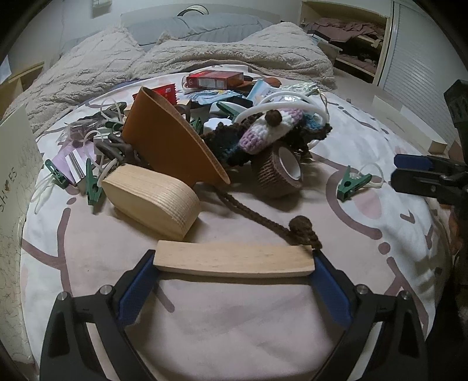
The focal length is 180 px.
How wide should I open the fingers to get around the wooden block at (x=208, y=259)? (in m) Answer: 0.020 m
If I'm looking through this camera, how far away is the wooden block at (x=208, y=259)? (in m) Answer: 0.098 m
